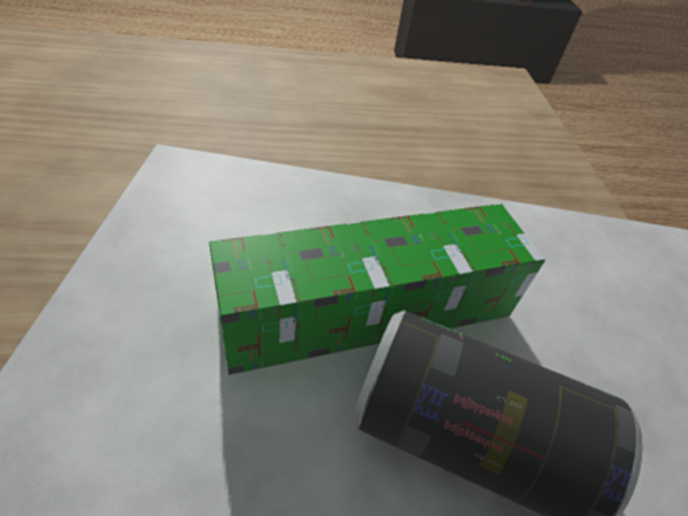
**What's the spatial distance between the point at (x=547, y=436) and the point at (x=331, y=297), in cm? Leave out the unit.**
12

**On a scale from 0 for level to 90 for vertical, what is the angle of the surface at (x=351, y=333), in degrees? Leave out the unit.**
90

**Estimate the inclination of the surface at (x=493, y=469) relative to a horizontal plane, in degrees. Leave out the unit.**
72

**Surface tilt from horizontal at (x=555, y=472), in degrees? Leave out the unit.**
51

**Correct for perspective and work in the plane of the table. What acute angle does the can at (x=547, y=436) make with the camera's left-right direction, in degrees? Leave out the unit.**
23

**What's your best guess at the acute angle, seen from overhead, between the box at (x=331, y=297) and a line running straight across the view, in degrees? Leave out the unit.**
17

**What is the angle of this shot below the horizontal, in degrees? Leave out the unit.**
47

